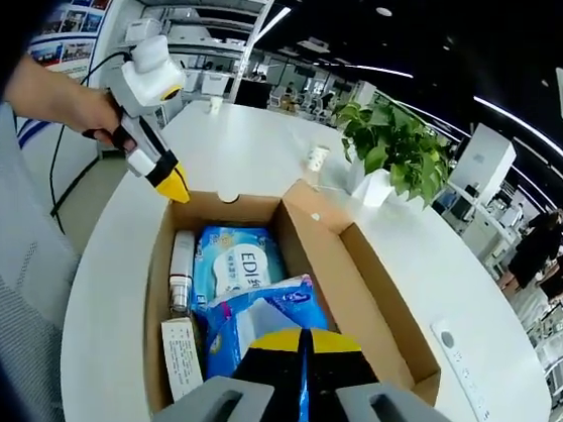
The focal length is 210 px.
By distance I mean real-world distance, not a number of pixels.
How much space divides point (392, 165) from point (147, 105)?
0.490 m

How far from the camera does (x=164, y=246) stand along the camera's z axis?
211mm

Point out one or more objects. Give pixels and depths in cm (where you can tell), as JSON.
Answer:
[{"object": "open cardboard shoe box", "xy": [372, 310], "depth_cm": 25.7}, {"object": "crumpled blue soft pack", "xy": [261, 321]}]

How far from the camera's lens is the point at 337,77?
530.1 centimetres

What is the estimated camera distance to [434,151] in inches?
17.35

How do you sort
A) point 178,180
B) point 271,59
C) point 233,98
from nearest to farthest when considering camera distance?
1. point 178,180
2. point 233,98
3. point 271,59

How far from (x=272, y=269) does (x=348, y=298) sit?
10.2 cm

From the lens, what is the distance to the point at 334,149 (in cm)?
103.8

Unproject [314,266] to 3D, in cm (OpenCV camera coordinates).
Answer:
(3.4, 5.7, 21.4)

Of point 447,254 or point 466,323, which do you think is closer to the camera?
point 466,323

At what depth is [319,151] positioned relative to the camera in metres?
0.648

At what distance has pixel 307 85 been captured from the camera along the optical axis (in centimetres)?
550.8

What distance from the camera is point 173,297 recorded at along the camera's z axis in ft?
0.657

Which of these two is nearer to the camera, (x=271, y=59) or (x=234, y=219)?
(x=234, y=219)

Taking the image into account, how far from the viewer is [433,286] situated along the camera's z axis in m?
0.376

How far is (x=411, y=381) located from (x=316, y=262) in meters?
0.214

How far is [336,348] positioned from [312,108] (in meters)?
6.363

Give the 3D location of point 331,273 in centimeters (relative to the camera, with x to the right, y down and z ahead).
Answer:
(5.9, 7.4, 24.1)
